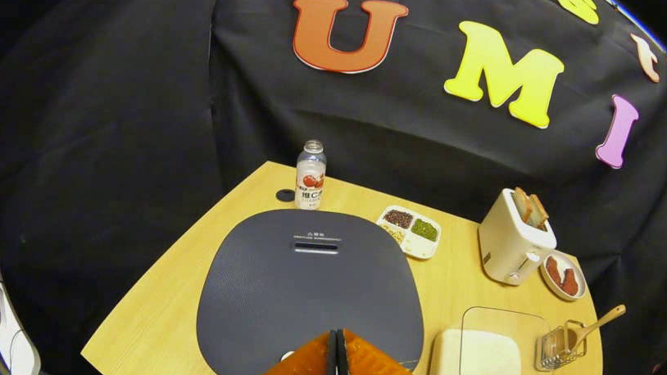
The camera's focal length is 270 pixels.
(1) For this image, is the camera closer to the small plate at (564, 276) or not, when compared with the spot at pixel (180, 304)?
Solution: No
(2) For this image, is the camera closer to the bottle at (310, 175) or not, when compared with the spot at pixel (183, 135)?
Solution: Yes
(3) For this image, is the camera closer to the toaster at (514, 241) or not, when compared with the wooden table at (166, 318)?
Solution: No
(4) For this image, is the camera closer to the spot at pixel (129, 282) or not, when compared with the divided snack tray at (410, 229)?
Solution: No
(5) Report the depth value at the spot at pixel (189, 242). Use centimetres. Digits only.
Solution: 47.3
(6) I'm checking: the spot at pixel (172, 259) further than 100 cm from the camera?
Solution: No
